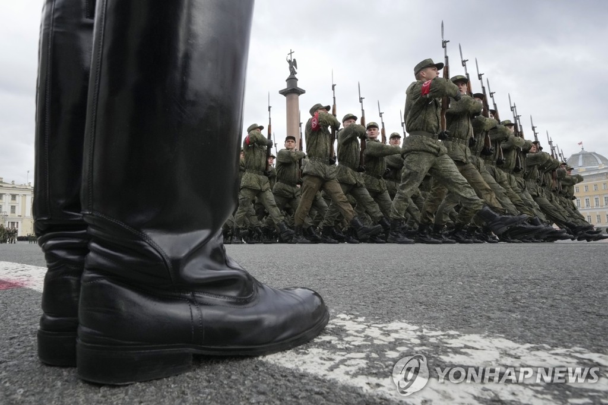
The distance from the camera to the black combat boot at (499, 220) is 4.70 m.
